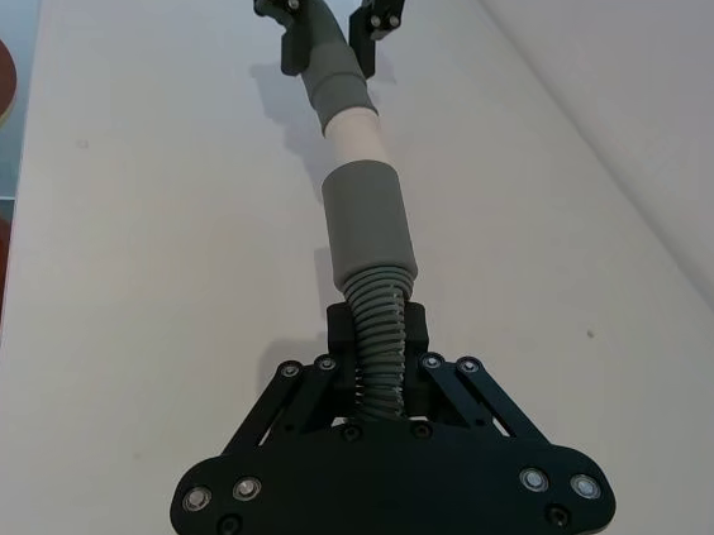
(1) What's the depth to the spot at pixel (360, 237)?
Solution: Roughly 17.4 cm
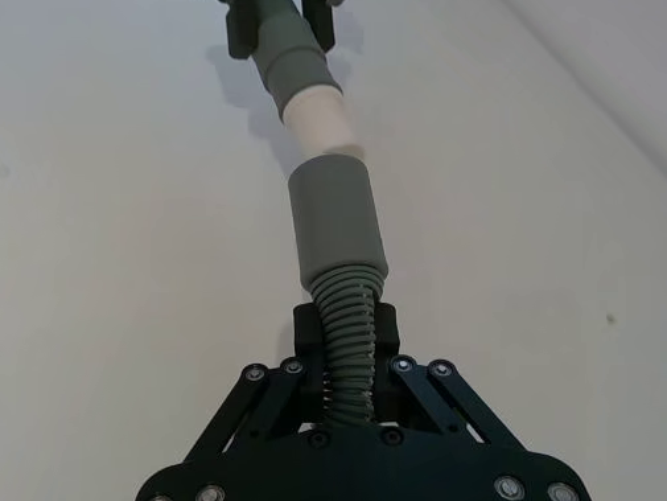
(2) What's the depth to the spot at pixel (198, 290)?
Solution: Roughly 24.8 cm
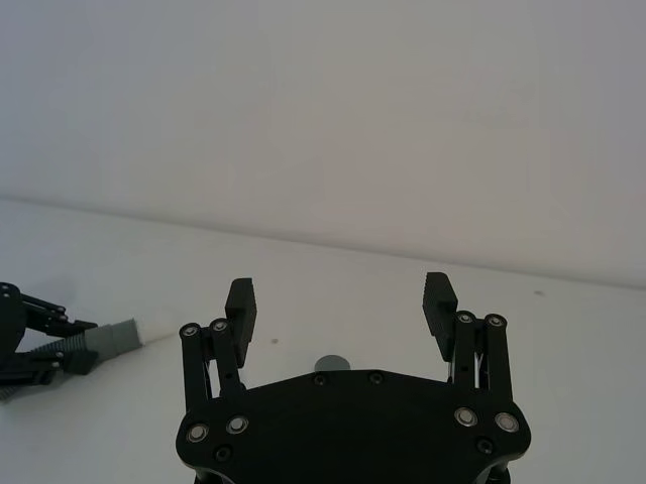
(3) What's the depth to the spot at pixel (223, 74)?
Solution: Roughly 46.2 cm
